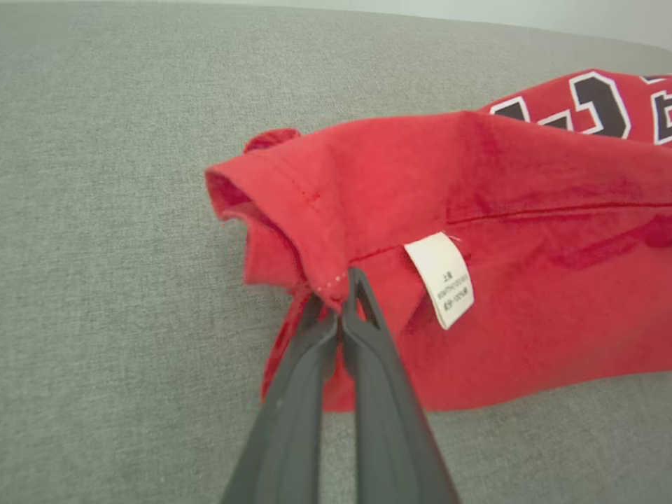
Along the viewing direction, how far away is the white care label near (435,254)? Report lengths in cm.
12.3 cm.
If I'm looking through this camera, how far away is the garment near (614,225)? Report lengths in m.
0.145 m.
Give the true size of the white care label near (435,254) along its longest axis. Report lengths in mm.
30 mm.
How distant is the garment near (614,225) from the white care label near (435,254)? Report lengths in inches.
3.5 in.
